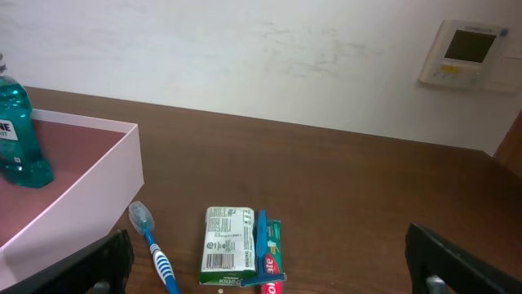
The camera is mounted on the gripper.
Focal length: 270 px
Q1. What forward distance along the gripper's pointing direction separates the fingertips from the toothpaste tube at 276,265?
1: 11 centimeters 2: 18 centimeters 3: 7 centimeters 4: 28 centimeters
A1. 1

Q2. What is the two-direction offset between the gripper axis and the toothpaste tube at 276,265?
1: 2 centimeters to the right, 14 centimeters down 2: 2 centimeters to the right, 14 centimeters up
A2. 1

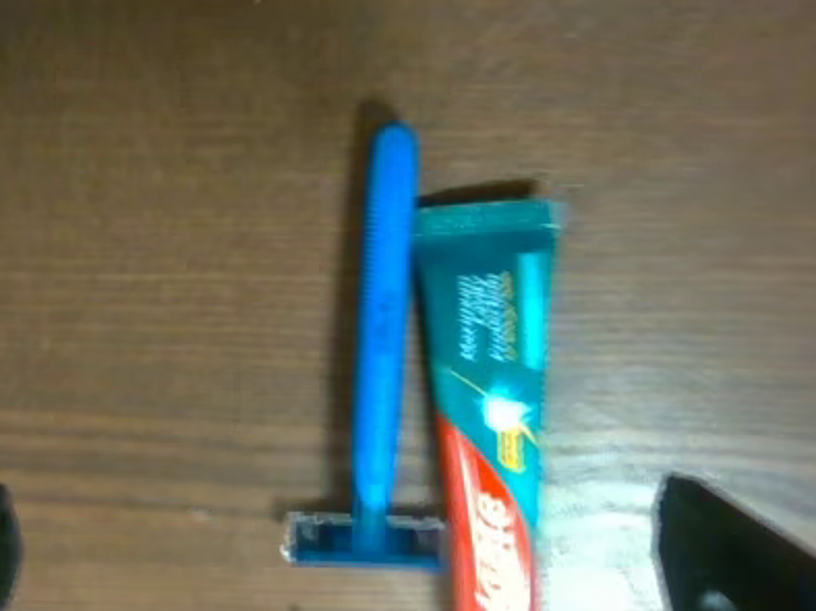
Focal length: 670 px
Q3. What forward distance along the gripper's pointing direction separates the fingertips from the red toothpaste tube?
1: 8 centimeters 2: 5 centimeters
A3. 1

Q4. What is the two-direction offset between the gripper axis and the blue razor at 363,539?
1: 1 centimeter to the right, 6 centimeters up 2: 1 centimeter to the right, 6 centimeters down
A4. 2

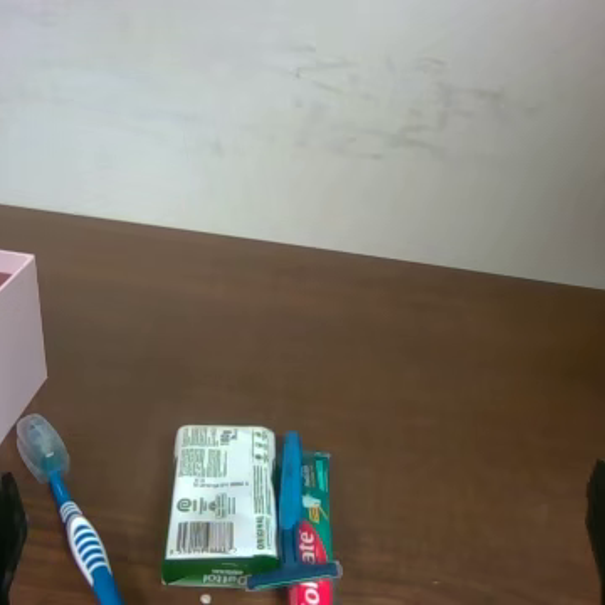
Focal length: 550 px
Q5. What forward distance along the gripper's pointing direction separates the fingertips from the blue toothbrush at 41,446?
1: 2 centimeters 2: 16 centimeters 3: 3 centimeters 4: 7 centimeters
A5. 2

Q6. What is the two-direction offset between the gripper axis and the toothpaste tube at 316,555?
1: 1 centimeter to the right, 14 centimeters up 2: 1 centimeter to the right, 14 centimeters down
A6. 2

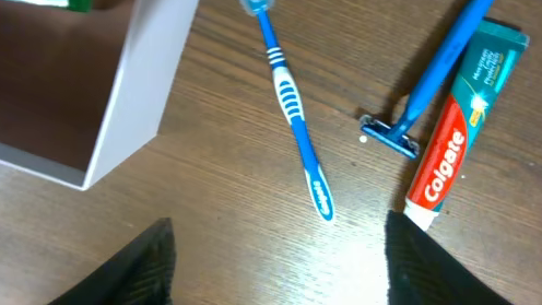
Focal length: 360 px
Q7. What forward distance along the gripper's pointing direction separates the fingertips from the toothpaste tube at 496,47?
1: 14 centimeters 2: 26 centimeters 3: 48 centimeters 4: 8 centimeters
A7. 1

Q8. What is the two-direction offset between the gripper axis and the toothpaste tube?
1: 14 centimeters to the right, 1 centimeter up 2: 14 centimeters to the left, 1 centimeter up
A8. 1

